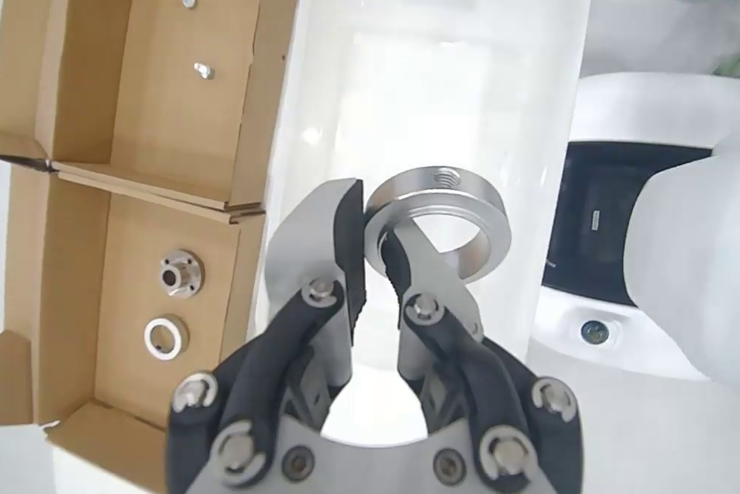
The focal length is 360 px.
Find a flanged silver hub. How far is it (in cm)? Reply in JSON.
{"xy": [182, 274], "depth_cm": 38.5}
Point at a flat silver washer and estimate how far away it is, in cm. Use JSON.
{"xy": [167, 336], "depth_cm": 41.6}
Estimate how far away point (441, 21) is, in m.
0.34
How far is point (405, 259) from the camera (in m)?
0.11
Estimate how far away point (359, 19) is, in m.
0.35
